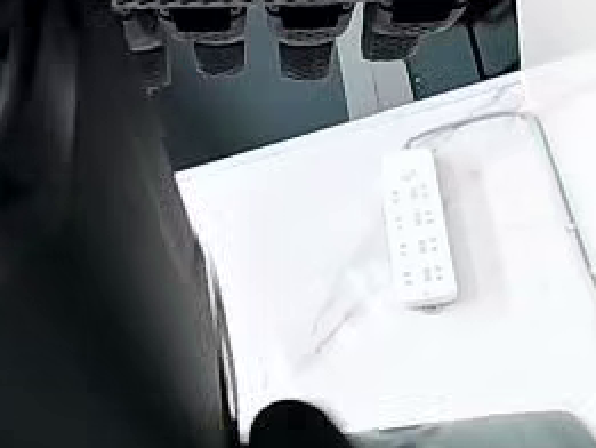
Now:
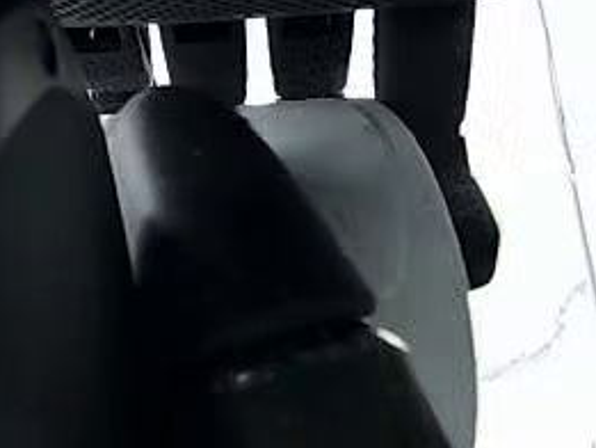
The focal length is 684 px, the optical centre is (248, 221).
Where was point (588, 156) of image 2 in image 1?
out of view
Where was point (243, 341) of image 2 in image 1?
moved
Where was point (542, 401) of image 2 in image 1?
out of view
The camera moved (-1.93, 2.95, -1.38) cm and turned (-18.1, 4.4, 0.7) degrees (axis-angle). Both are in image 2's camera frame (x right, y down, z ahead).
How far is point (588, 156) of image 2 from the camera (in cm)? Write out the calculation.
Same point in image 1: out of view, so can't triangulate
Estimated depth ≈ 75.2 cm
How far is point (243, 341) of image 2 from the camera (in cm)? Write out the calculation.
Same point in image 1: it moved, so can't triangulate
Estimated depth ≈ 6.0 cm
